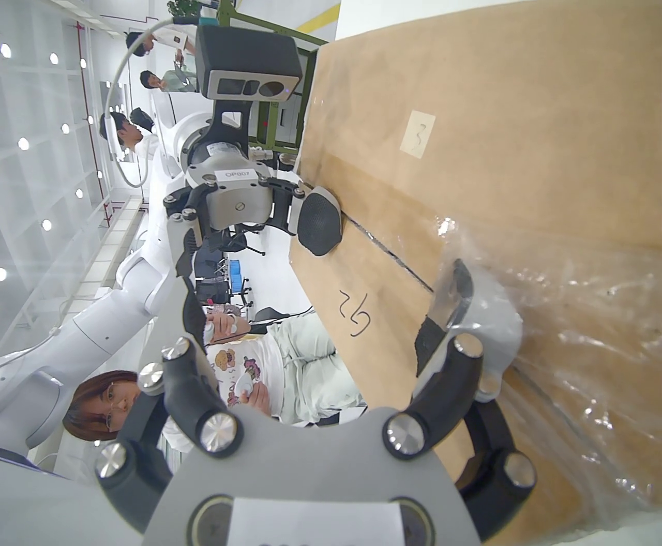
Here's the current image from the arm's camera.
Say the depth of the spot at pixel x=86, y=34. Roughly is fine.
15 ft
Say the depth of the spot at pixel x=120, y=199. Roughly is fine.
19 ft
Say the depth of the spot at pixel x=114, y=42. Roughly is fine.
15 ft
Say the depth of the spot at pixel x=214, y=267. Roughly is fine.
15 ft
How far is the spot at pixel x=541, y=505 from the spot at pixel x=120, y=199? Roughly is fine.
25 ft
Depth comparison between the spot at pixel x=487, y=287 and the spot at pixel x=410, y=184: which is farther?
The spot at pixel x=410, y=184
